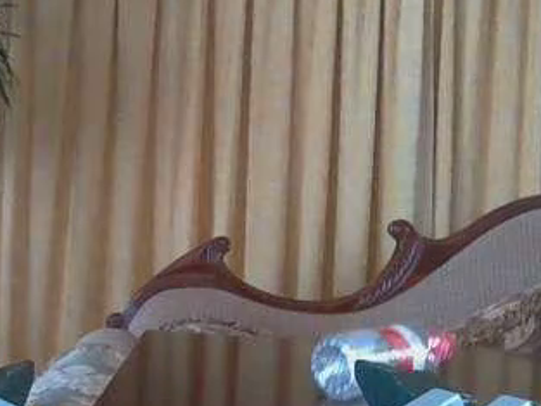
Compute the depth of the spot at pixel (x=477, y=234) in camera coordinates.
About 2.18 metres from the camera.
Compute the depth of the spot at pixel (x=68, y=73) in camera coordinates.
About 2.59 metres from the camera.
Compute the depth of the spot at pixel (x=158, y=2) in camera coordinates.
About 2.63 metres from the camera.
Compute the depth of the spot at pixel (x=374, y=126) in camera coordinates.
About 2.65 metres from the camera.
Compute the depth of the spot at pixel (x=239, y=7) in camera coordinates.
About 2.65 metres from the camera.
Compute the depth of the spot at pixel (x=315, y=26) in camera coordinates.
About 2.67 metres from the camera.
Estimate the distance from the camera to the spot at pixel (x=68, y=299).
I'd say 2.60 metres.
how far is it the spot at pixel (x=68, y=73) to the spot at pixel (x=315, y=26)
Looks like 0.98 metres.
